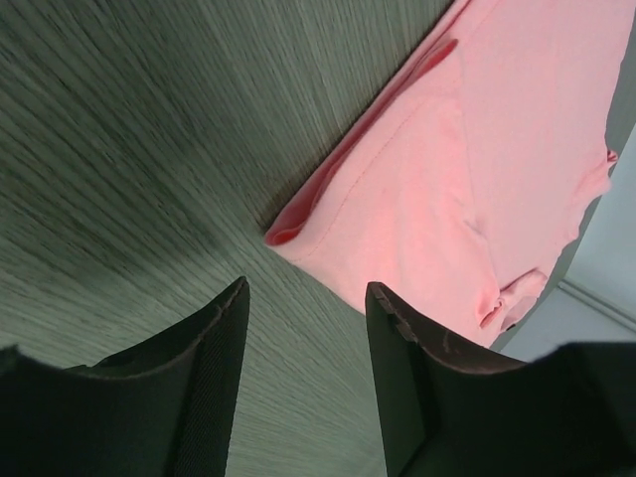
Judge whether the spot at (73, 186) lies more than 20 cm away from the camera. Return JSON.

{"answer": false}

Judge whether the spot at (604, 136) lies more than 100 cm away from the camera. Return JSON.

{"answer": false}

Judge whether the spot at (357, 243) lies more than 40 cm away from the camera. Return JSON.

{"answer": false}

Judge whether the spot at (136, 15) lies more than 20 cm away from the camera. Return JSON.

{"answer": false}

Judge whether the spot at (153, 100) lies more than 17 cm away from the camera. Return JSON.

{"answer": false}

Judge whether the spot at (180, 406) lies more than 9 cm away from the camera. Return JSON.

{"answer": false}

